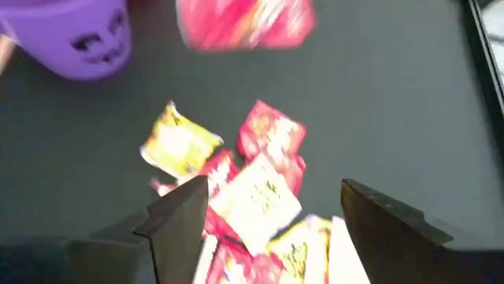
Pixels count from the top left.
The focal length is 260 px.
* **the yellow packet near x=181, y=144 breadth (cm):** 7
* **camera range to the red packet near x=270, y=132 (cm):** 33
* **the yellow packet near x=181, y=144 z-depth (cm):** 29
